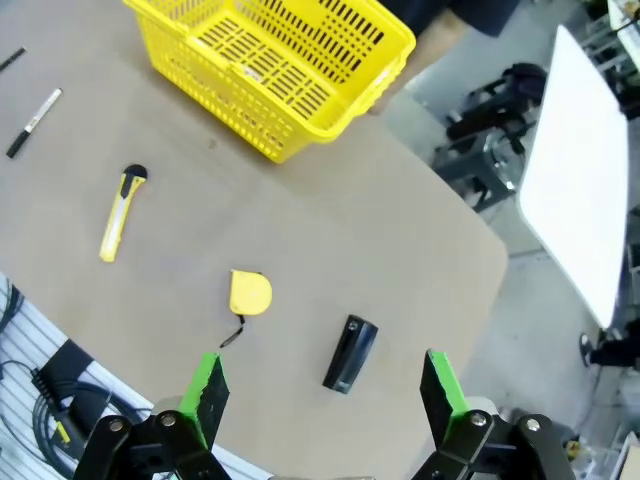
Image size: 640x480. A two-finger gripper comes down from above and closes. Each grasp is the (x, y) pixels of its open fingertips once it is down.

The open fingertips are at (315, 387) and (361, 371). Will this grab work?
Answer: Yes

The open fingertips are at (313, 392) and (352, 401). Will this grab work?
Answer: No

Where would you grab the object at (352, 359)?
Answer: [[329, 345], [370, 359]]

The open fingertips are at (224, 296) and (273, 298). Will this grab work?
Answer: Yes

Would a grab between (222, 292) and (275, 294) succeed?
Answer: Yes

